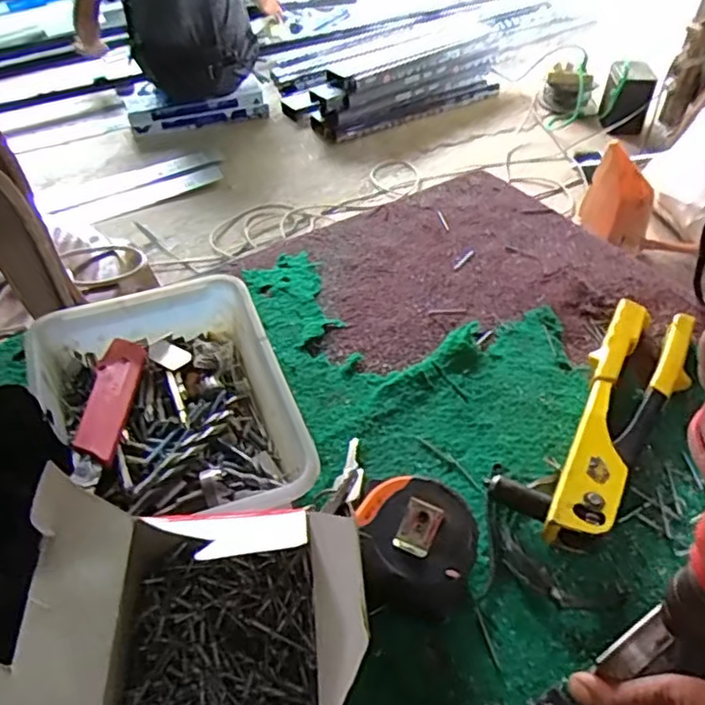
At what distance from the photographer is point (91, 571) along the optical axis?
0.304 m

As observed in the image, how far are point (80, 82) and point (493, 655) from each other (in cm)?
232.9

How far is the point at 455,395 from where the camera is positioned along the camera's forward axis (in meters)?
0.507

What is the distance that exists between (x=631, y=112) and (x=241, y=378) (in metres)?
1.914

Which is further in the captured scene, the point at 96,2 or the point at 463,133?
the point at 96,2

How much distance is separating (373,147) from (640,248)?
0.822 m

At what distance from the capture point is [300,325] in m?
0.562

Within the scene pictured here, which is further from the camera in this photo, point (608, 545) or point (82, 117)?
point (82, 117)

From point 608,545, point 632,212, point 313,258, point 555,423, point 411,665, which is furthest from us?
point 632,212

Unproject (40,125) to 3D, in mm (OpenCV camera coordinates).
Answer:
(-985, -717, 2061)

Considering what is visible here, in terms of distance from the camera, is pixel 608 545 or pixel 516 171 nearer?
pixel 608 545

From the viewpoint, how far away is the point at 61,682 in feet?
0.883

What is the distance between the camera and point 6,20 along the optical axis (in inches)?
93.84

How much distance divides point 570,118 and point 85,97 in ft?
5.232

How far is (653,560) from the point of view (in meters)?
0.419

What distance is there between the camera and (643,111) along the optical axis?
6.526 feet

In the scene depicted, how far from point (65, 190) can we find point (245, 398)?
1.588 m

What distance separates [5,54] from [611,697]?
2623 mm

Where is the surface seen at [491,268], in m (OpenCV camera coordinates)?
(0.133, -0.080, 0.623)

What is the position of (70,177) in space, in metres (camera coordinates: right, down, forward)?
(-0.823, -0.510, 1.900)

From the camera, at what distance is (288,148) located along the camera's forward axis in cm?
201.1

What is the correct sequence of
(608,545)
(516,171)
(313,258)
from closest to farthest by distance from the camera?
1. (608,545)
2. (313,258)
3. (516,171)

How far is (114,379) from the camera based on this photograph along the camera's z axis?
0.475 metres
